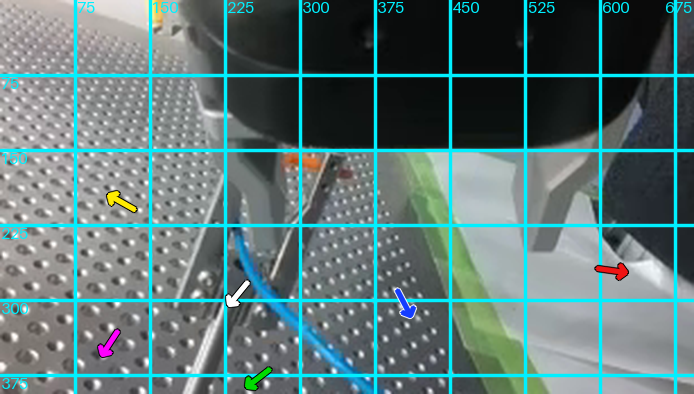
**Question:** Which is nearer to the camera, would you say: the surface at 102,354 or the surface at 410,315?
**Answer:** The surface at 102,354

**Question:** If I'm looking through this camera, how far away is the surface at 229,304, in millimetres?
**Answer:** Around 208 mm

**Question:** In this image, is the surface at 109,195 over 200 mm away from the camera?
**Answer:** Yes

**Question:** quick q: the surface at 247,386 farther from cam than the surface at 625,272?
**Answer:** No

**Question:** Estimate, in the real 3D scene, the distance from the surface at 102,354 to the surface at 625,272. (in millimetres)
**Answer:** Around 613 mm

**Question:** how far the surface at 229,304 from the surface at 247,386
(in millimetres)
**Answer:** Around 149 mm

